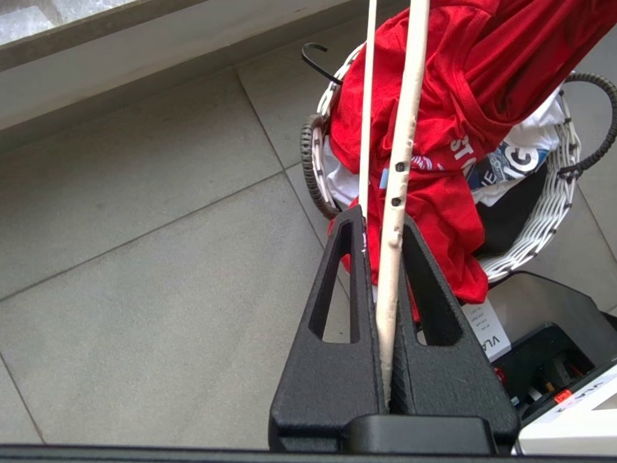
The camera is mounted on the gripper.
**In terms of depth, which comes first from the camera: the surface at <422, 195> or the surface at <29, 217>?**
the surface at <422, 195>

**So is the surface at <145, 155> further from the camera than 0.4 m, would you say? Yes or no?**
yes

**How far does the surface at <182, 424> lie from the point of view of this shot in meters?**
0.798 m

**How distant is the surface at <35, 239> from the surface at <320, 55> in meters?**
0.650 m

